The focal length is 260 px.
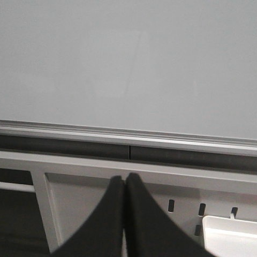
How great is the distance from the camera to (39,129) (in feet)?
1.029

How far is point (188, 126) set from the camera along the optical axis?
0.928 ft

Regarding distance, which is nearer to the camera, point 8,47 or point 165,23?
point 165,23

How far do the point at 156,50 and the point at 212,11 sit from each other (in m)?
0.058

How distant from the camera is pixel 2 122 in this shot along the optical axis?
0.320m

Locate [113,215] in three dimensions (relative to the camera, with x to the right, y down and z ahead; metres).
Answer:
(-0.005, 0.026, 0.081)

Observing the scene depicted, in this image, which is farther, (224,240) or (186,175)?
(224,240)

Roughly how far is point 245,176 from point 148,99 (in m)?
0.147

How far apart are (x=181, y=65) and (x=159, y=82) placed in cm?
2.7

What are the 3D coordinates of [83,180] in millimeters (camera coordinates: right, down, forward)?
(-60, 69, 351)

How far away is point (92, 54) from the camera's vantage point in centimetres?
26.0

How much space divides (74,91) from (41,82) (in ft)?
0.123

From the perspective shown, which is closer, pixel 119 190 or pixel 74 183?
pixel 119 190

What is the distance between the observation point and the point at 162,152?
0.310 metres

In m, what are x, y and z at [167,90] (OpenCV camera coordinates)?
(0.039, -0.039, 0.265)

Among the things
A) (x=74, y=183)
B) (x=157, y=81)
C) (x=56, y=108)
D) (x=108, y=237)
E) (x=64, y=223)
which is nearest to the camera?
(x=108, y=237)

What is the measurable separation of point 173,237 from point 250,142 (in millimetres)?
243

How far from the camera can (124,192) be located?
0.311 ft

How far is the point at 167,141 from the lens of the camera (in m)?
0.292

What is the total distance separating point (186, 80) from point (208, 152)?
8.8 cm

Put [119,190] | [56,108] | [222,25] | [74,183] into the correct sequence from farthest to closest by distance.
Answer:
[74,183] > [56,108] > [222,25] > [119,190]

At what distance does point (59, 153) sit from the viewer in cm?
34.3

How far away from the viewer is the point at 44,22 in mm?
252
